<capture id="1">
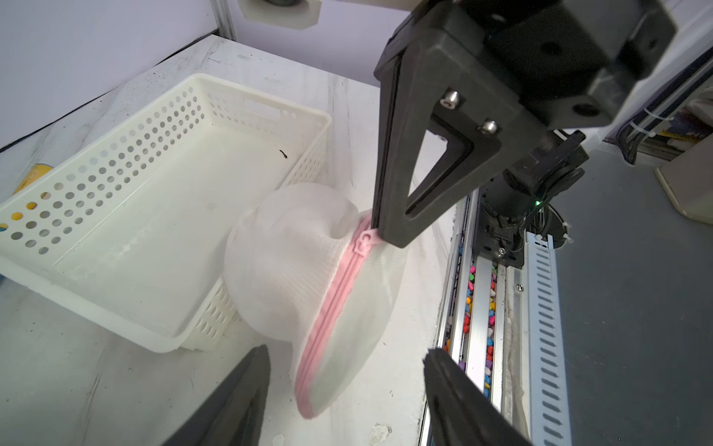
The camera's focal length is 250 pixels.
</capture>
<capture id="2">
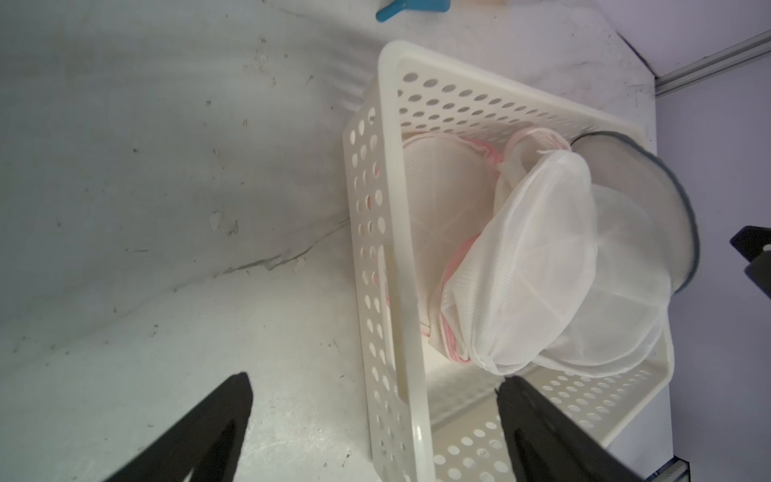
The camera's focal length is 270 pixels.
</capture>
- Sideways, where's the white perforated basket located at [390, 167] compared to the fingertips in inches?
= 0.2 to the right
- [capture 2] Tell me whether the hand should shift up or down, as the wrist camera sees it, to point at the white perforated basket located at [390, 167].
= up
